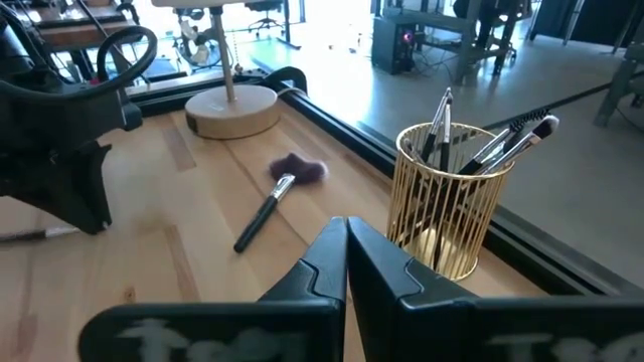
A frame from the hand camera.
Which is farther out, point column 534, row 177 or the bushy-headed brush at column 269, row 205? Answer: point column 534, row 177
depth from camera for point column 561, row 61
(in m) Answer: 3.537
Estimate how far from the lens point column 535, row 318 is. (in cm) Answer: 3.4
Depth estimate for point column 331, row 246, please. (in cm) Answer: 8.1
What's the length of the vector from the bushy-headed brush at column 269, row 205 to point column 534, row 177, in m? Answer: 1.939
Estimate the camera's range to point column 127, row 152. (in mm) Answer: 442
